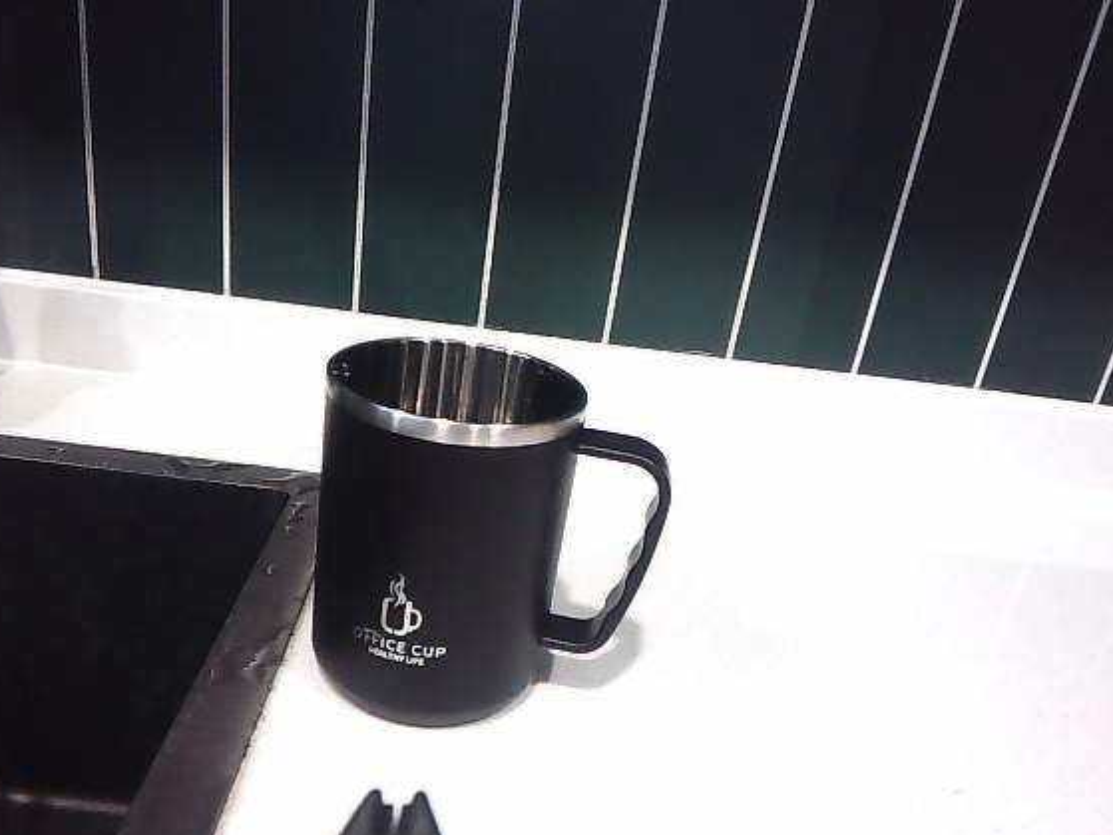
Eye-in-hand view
Operator: Tell me how wide the mug is. Report lengths in inches. A rough figure will do.
Robot: 4 inches
Operator: the depth at the mug?
A. 10 inches
B. 7 inches
Robot: A
